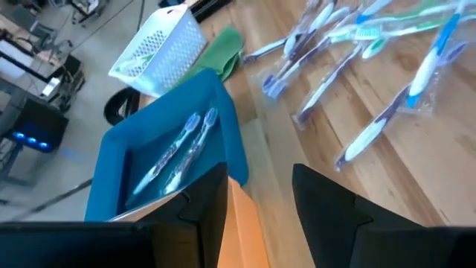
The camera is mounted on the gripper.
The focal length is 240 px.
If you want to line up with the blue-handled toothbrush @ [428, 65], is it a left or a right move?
The answer is right.

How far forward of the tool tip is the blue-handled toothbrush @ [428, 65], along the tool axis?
17.1 centimeters.

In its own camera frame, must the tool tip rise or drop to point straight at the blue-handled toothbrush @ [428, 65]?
Up, in its own frame.

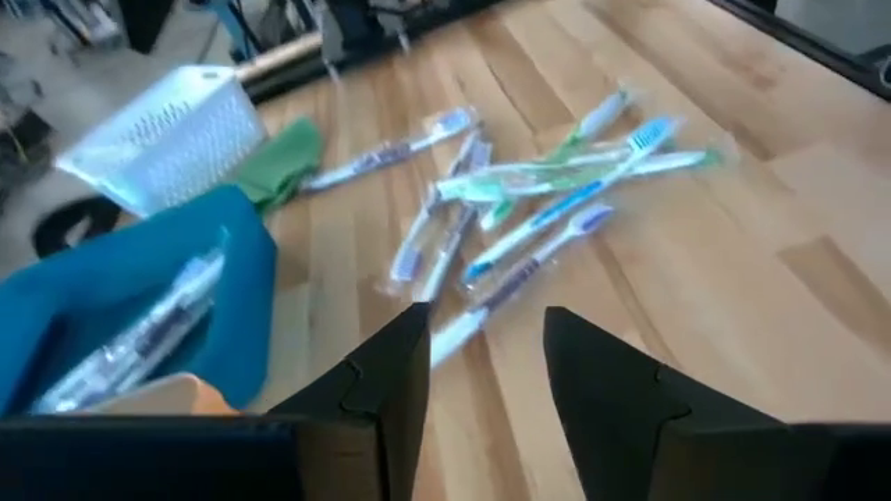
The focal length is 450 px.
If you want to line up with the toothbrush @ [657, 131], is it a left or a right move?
The answer is right.

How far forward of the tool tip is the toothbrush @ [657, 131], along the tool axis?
26.8 centimeters.

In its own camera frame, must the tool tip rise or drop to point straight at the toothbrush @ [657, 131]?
Up, in its own frame.

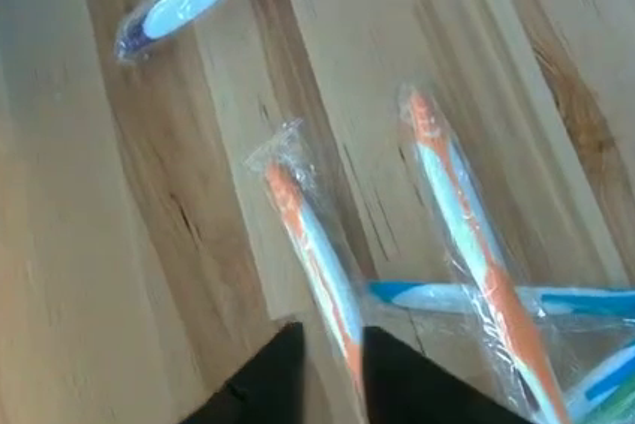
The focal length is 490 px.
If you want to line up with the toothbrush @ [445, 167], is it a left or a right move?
The answer is right.

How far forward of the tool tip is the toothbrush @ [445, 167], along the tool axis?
9.6 centimeters.

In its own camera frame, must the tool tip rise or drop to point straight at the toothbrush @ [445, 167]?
Up, in its own frame.

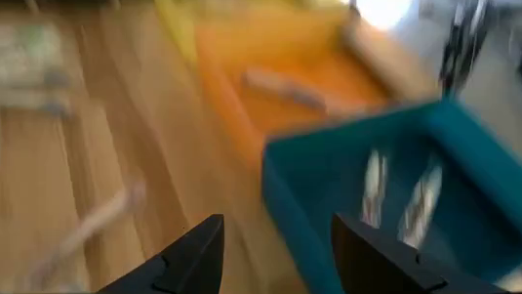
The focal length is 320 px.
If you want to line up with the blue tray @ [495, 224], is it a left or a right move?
The answer is right.

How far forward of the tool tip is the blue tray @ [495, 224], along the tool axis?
19.8 centimeters.

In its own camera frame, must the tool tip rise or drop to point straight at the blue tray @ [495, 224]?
Down, in its own frame.

